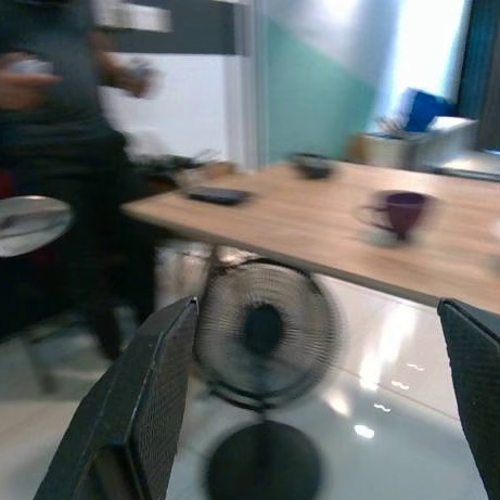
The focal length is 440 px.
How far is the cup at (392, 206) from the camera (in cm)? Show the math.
True size ≈ 8.4 cm
Edge pixels: (375, 198), (420, 221)
Size in the image = sqrt((420 - 375)^2 + (221 - 198)^2) = 51 px
Distance from the camera = focal length * true size / size in the image = 440 * 8.4 / 51 = 72.5 cm
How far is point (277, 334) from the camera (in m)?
0.948
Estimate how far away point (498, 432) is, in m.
0.078
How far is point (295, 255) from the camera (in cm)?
66.7
